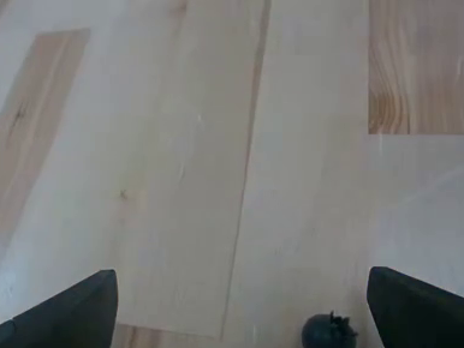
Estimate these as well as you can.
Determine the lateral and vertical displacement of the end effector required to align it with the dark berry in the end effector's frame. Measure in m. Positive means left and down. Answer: -0.024, 0.016
